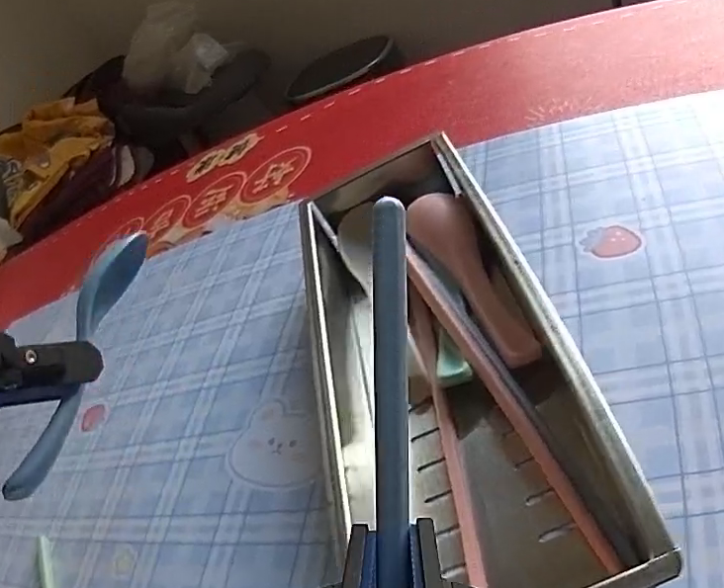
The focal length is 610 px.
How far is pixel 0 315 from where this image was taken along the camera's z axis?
715mm

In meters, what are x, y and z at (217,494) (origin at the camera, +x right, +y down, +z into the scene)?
(-0.072, 0.096, 0.282)

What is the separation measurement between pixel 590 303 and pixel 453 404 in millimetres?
76

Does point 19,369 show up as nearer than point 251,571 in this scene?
Yes

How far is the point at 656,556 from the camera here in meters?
0.13

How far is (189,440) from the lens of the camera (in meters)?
0.32

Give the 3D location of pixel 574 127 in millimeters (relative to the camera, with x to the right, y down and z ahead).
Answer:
(133, -110, 367)

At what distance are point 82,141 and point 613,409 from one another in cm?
108.4

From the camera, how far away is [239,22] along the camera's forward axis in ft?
4.21

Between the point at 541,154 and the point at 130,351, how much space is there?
318 millimetres

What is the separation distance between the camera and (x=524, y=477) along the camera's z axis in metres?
0.21

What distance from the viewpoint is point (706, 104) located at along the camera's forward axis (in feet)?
1.07

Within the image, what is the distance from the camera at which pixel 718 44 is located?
14.75 inches

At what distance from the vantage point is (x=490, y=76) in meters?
0.48

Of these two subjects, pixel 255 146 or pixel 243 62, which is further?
pixel 243 62

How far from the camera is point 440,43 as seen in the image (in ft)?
4.03

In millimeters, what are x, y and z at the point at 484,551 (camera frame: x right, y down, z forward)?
(43, 89, 196)

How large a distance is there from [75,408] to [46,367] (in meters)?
0.03

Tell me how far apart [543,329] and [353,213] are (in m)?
0.18

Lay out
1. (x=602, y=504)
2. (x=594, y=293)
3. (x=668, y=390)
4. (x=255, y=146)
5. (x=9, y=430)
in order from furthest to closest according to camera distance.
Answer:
(x=255, y=146), (x=9, y=430), (x=594, y=293), (x=668, y=390), (x=602, y=504)

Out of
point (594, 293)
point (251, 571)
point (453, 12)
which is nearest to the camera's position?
point (251, 571)

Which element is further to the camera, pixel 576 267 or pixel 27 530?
pixel 27 530

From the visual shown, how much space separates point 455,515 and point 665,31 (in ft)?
1.39
